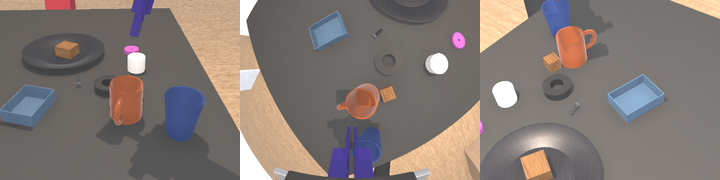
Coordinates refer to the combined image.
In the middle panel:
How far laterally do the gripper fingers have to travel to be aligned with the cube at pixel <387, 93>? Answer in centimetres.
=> Roughly 8.0 cm right.
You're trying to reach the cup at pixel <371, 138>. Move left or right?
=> Pretty sure it's right.
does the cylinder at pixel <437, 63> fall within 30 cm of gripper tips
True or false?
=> true
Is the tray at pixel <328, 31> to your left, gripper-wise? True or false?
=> true
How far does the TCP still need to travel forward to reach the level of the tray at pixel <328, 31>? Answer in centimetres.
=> 22.3 cm along the approach axis.
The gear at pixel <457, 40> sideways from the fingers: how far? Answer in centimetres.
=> Approximately 27.1 cm right.
